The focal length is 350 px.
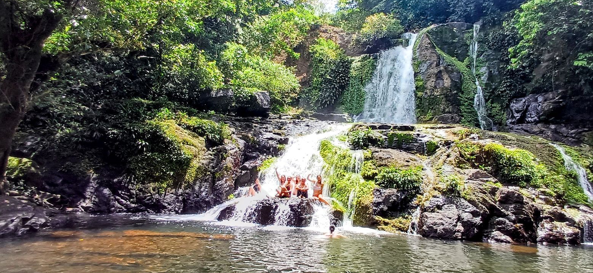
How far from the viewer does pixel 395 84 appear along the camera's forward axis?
22116mm

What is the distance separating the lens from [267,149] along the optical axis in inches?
579

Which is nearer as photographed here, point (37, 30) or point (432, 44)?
point (37, 30)

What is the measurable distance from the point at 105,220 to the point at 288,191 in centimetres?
493

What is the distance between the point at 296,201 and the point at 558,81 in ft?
50.0

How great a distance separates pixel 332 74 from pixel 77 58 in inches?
641

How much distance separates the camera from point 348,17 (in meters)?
29.0

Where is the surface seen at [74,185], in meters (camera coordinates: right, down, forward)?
(-6.60, 1.50, 11.07)

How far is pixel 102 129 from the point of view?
12033 mm

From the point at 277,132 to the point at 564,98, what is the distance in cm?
1394

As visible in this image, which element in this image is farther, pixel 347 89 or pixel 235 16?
pixel 347 89

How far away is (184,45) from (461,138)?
12324 millimetres

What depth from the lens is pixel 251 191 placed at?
1182 centimetres

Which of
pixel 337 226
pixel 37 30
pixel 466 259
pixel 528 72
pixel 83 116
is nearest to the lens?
pixel 466 259

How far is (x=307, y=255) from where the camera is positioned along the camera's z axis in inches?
229

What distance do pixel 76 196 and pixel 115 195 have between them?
100 cm

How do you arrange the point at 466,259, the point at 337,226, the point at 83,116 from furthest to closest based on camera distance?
the point at 83,116 → the point at 337,226 → the point at 466,259

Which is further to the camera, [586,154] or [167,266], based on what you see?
[586,154]

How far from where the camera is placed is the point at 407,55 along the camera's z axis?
73.9ft

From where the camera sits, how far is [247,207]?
402 inches

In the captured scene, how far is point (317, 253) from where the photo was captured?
5958mm

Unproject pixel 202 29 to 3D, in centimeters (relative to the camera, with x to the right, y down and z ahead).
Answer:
(-447, -516, 1761)

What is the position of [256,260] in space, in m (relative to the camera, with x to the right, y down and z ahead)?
(-0.58, 1.86, 5.25)
